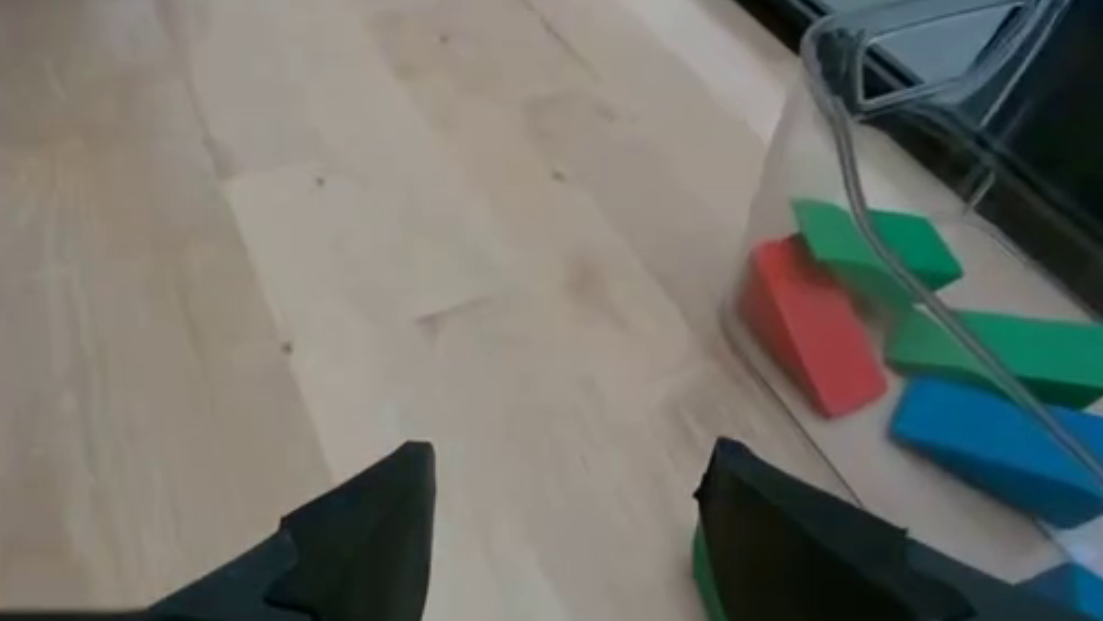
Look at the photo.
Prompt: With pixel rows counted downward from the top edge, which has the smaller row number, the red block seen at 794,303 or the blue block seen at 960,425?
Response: The red block.

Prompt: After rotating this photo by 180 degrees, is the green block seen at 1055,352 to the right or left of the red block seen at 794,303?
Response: Left.

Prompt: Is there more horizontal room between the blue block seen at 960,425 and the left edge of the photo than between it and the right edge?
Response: Yes.

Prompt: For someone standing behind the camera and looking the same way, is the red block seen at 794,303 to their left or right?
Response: Right.

